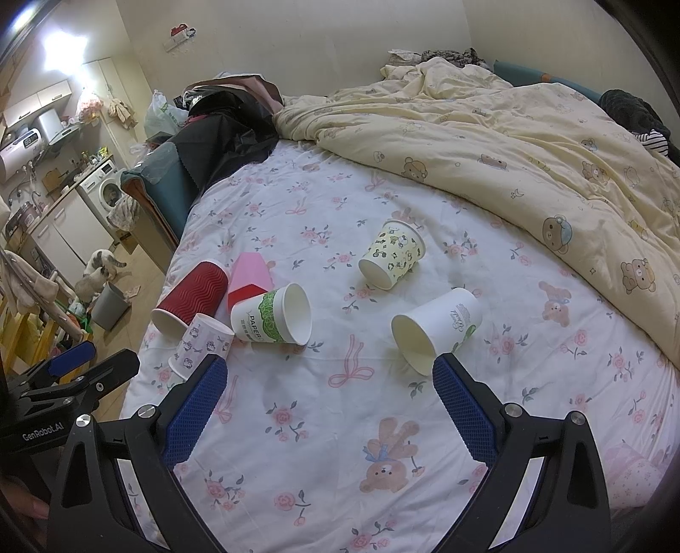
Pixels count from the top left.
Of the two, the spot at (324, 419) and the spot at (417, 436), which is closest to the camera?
spot at (417, 436)
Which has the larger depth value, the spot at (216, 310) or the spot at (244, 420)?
spot at (216, 310)
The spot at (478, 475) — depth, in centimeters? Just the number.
16.2
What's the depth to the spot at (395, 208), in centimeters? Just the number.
44.9
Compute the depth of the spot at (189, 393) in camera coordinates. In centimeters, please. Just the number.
8.2
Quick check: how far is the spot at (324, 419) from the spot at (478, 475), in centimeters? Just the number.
16.9
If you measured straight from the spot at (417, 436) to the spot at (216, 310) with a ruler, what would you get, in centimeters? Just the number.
32.3
